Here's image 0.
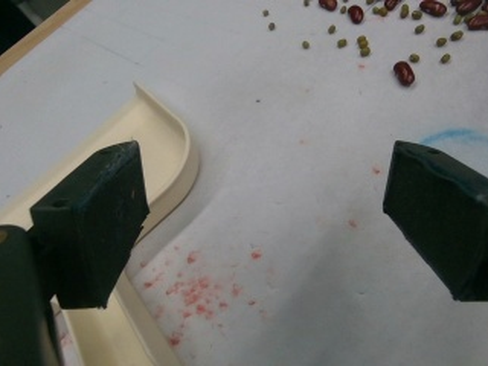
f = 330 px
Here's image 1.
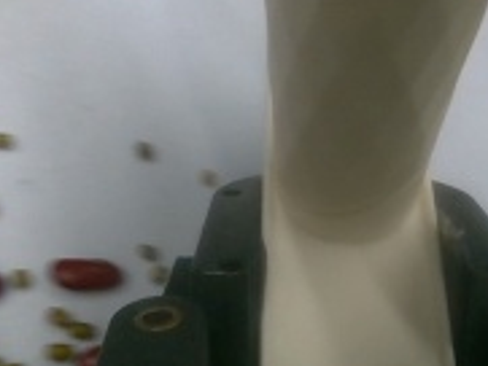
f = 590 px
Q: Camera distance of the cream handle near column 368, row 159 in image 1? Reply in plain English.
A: Somewhere near 0.086 m.
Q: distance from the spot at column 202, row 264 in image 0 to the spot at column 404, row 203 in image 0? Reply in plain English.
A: Looks like 0.097 m.
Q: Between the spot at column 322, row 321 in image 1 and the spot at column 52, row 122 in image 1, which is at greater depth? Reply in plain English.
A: The spot at column 52, row 122 in image 1 is further away.
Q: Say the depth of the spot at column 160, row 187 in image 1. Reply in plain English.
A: 0.166 m from the camera.
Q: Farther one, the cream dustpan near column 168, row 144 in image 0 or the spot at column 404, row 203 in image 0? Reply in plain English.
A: The cream dustpan near column 168, row 144 in image 0 lies farther out.
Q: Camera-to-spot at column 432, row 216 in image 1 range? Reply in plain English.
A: Estimated at 0.094 m.
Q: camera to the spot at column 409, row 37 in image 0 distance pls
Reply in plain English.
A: Estimated at 0.192 m.
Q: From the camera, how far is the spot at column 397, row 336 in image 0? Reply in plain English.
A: Maybe 0.120 m.
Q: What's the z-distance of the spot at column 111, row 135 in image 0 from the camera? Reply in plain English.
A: 0.225 m from the camera.
